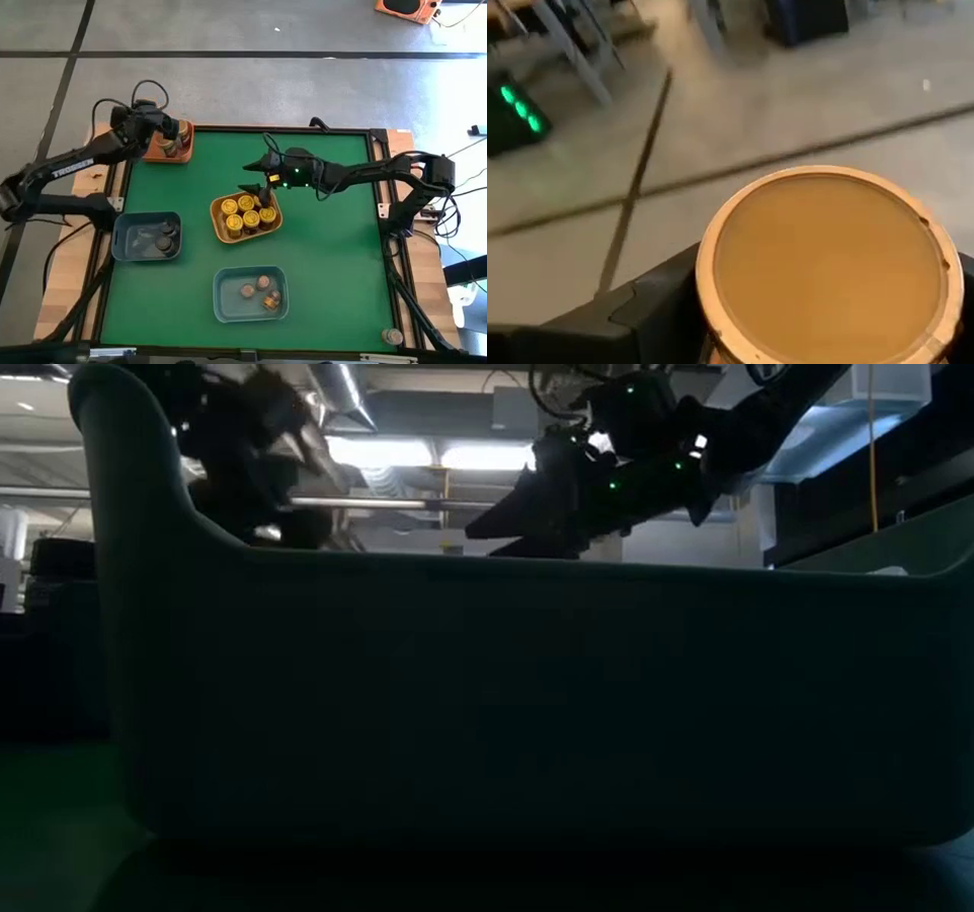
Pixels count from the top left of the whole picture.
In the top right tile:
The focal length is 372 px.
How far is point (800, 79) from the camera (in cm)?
227.0
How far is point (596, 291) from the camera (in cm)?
155.1
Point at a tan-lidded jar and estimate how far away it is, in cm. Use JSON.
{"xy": [828, 277], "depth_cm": 8.6}
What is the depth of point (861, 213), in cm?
9.2
